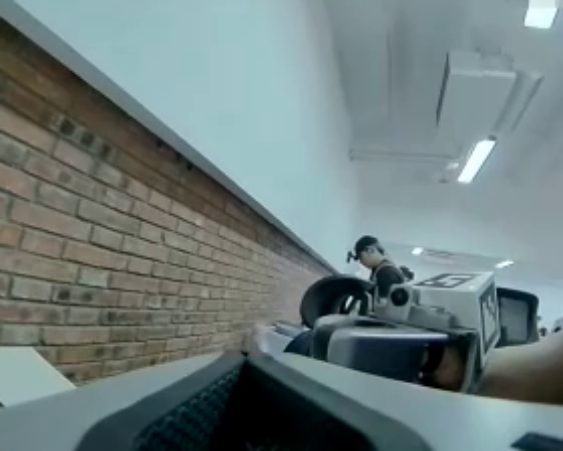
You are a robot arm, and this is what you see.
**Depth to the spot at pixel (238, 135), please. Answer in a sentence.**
The camera sees the spot at pixel (238, 135) at a depth of 114.5 centimetres.

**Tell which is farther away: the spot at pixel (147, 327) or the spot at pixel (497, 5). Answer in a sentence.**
Given the spot at pixel (147, 327) and the spot at pixel (497, 5), the farther one from the lens is the spot at pixel (497, 5).

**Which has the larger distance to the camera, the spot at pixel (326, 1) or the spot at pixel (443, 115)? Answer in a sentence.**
Measured from the camera, the farther of the spot at pixel (326, 1) and the spot at pixel (443, 115) is the spot at pixel (443, 115).

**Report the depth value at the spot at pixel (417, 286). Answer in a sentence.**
The z-distance from the camera to the spot at pixel (417, 286) is 28.6 centimetres.

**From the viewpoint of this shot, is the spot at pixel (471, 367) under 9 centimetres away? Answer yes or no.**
No

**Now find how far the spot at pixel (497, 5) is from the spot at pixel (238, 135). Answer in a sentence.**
The straight-line distance between the spot at pixel (238, 135) and the spot at pixel (497, 5) is 231.6 centimetres.

